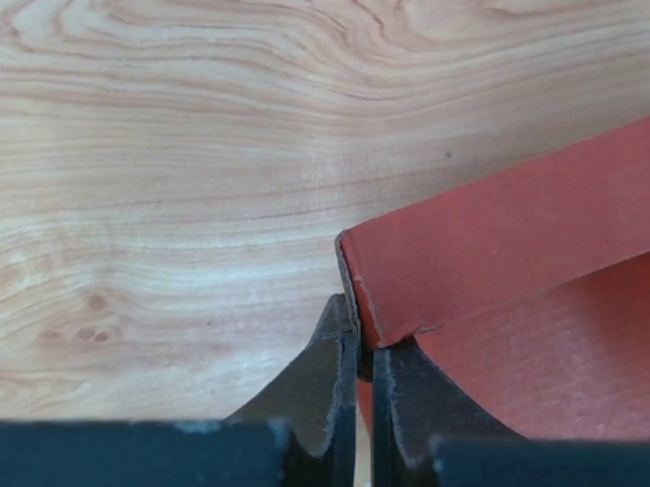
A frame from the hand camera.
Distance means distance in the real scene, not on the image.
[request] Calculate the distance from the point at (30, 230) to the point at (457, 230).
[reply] About 6 inches.
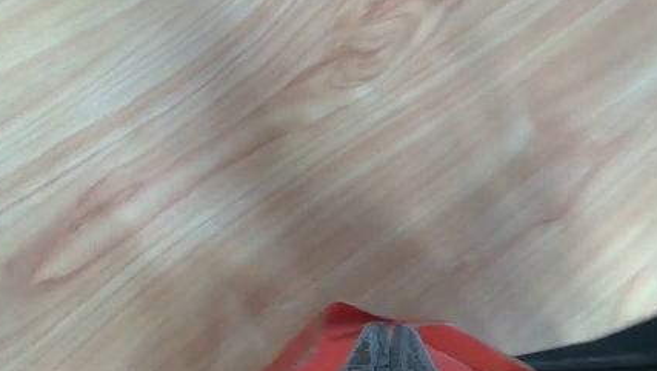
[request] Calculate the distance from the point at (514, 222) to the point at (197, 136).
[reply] About 6 inches.
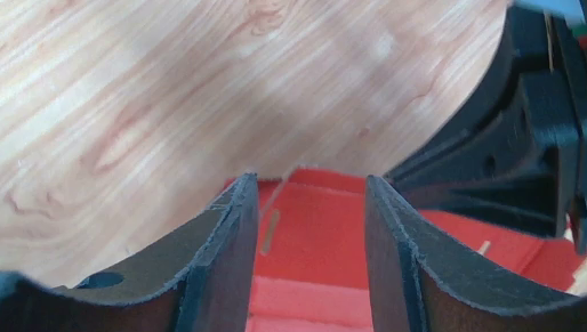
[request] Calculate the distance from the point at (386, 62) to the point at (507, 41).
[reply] About 8 inches.
